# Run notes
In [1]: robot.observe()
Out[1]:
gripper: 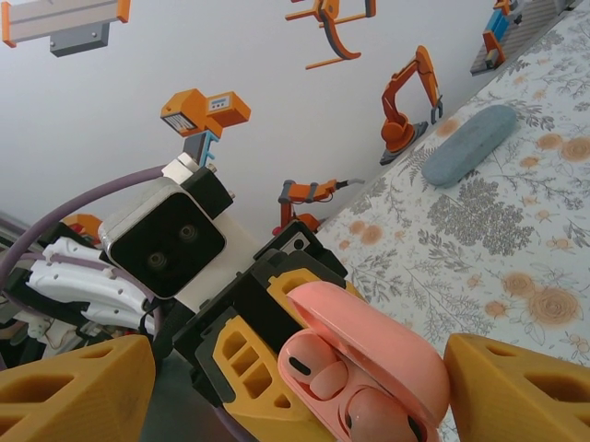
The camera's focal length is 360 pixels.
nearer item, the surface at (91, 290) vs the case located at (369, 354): case located at (369, 354)
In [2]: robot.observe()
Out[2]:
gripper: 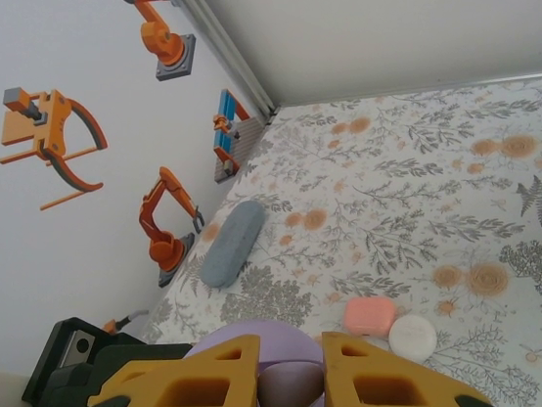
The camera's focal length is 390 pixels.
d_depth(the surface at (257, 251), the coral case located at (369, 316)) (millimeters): 193
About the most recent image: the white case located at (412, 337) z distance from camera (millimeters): 392
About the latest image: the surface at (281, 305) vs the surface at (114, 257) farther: surface at (114, 257)
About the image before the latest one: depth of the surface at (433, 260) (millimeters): 514
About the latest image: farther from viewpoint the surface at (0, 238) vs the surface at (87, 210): surface at (87, 210)
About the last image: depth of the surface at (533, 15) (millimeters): 526
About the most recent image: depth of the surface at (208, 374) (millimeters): 72
